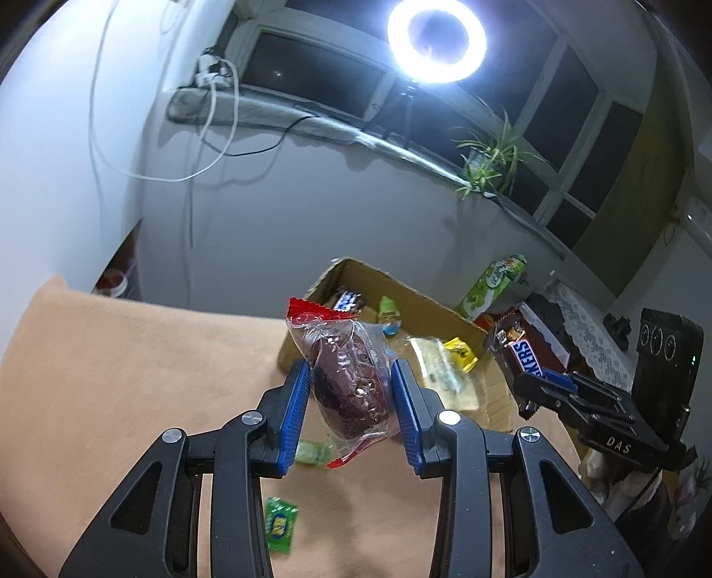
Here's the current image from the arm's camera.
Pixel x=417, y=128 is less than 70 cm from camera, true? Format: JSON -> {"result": false}
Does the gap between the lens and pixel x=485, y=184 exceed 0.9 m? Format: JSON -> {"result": false}
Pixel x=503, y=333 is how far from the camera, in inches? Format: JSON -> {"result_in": 7.2}
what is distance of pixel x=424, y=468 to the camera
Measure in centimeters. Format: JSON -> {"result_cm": 6.2}
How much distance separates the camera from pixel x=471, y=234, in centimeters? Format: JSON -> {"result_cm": 80.2}
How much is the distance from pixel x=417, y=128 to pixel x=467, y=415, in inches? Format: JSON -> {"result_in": 56.0}
